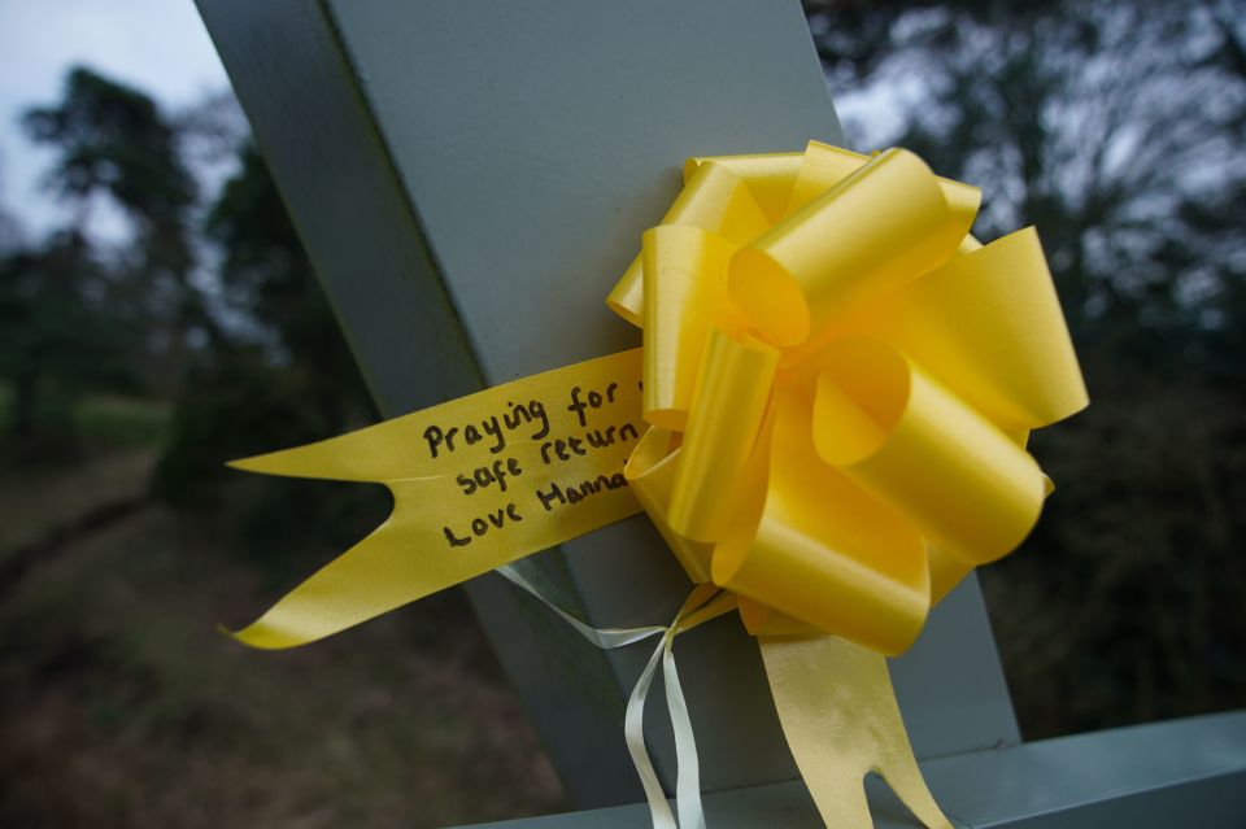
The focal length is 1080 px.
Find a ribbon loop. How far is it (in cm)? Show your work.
Pixel: (923, 450)
Edges: (822, 362), (1024, 536)
Size in pixels = sqrt((1024 - 822)^2 + (536 - 362)^2) = 267 px
Physical size: about 7.5 cm
Depth = focal length * physical size / size in pixels = 1080 * 7.5 / 267 = 30.3 cm
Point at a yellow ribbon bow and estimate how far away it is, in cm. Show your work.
Pixel: (841, 388)
Edges: (810, 147), (884, 653)
Size in pixels = sqrt((884 - 810)^2 + (653 - 147)^2) = 511 px
Physical size: about 15.1 cm
Depth = focal length * physical size / size in pixels = 1080 * 15.1 / 511 = 31.9 cm
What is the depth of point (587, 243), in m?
0.35
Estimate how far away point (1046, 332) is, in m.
0.33
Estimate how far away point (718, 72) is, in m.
0.37
